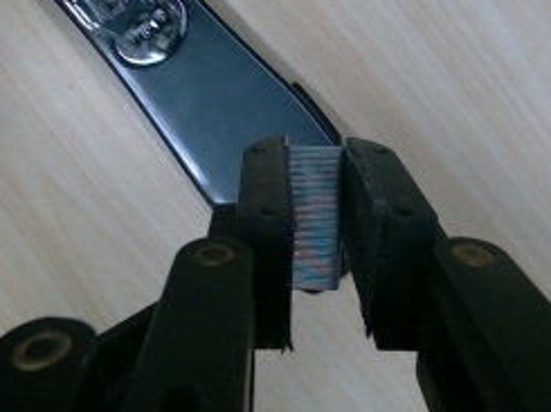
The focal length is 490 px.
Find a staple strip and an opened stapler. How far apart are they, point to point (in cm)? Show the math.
Staple strip: pixel (315, 217), depth: about 10.0 cm
Opened stapler: pixel (169, 70), depth: about 16.8 cm
Difference in the image plane: about 6.0 cm
Depth difference = 16.8 - 10.0 = 6.8 cm
Straight-line distance = sqrt(difference in the image plane^2 + depth difference^2) = sqrt(6.0^2 + 6.8^2) = 9.1 cm
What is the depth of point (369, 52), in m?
0.18
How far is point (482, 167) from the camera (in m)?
0.17
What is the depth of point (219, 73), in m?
0.17
